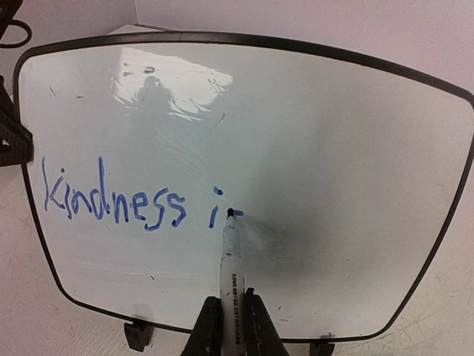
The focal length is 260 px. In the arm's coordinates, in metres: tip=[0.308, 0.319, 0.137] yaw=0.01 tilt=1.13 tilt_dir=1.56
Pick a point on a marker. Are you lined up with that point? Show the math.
Marker: pixel (230, 248)
Where the gripper would land if lowered vertically: (237, 307)
Offset right in the image ≈ -0.003 m
Offset up in the image ≈ 0.025 m
Image right, in the arm's axes = (cos(yaw), sin(yaw)) = (cos(0.01), sin(0.01)) = (1.000, 0.010)
Image up, in the arm's axes = (-sin(yaw), cos(yaw)) = (-0.010, 1.000)
Move = offset right × image right + offset up × image up = -0.003 × (1.000, 0.010) + 0.025 × (-0.010, 1.000) = (-0.003, 0.025) m
Goal = tip + move = (0.308, 0.319) + (-0.003, 0.025) = (0.305, 0.344) m
Length of the move = √((-0.003)² + 0.025²) = 0.025 m
Lined up (within 0.02 m)? 0.025 ≥ 0.02, so no
